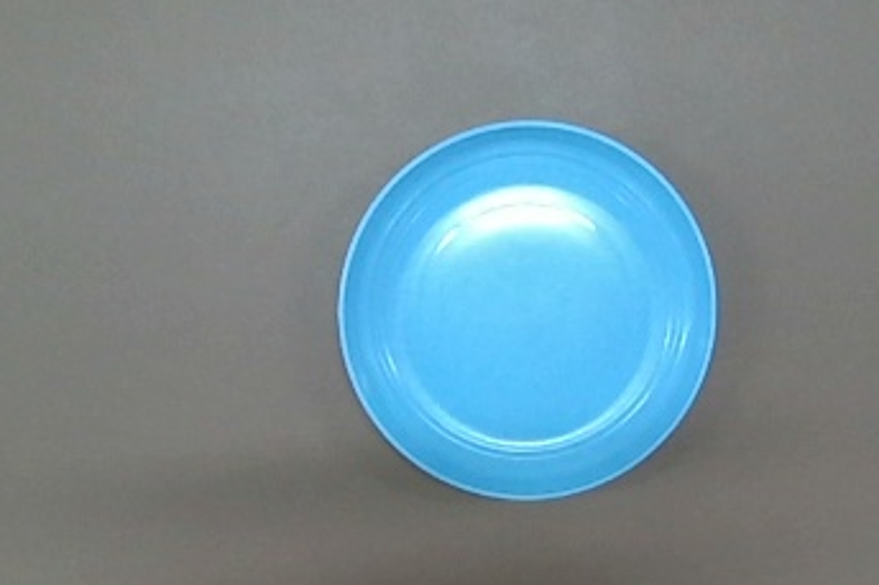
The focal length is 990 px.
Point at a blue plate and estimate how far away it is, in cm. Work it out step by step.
Pixel: (530, 274)
Edge pixels: (527, 121), (527, 499)
Size in the image = 499 - 121 = 378 px
Physical size: about 19.7 cm
Depth = focal length * physical size / size in the image = 990 * 19.7 / 378 = 51.6 cm
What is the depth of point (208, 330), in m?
0.54
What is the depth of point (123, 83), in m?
0.51
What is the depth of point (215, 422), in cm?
54.7
